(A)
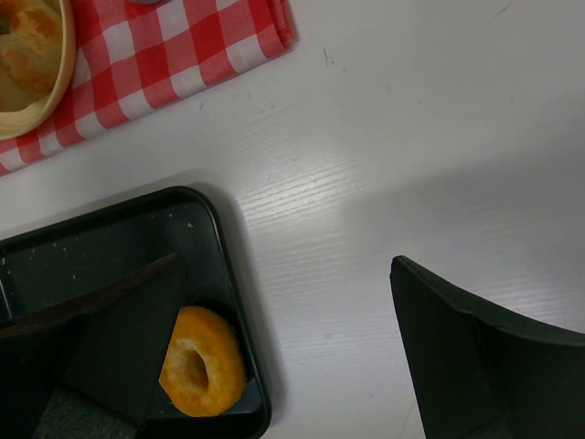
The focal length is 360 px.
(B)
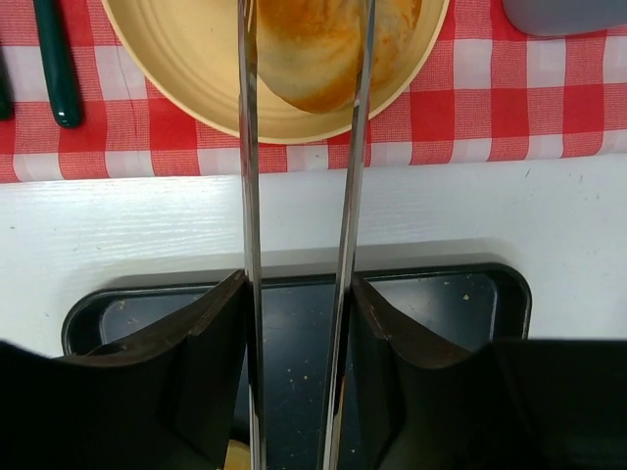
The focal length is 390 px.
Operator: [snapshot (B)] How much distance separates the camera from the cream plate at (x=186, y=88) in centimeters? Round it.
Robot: 23
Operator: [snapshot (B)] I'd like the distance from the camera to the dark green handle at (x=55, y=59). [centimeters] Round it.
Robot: 22
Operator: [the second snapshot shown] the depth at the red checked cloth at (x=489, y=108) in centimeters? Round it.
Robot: 26
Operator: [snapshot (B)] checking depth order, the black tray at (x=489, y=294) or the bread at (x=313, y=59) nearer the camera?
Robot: bread
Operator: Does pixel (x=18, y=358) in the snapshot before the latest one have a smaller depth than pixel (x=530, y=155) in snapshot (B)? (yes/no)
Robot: Yes
